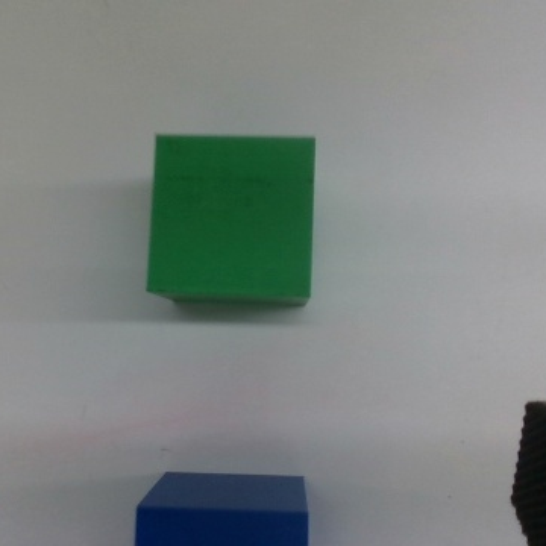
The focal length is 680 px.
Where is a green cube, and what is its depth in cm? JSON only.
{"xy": [234, 220], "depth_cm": 20.0}
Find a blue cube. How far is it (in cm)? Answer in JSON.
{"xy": [222, 510], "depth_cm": 19.4}
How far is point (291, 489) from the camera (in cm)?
22.2
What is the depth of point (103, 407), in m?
0.250
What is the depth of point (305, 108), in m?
0.257
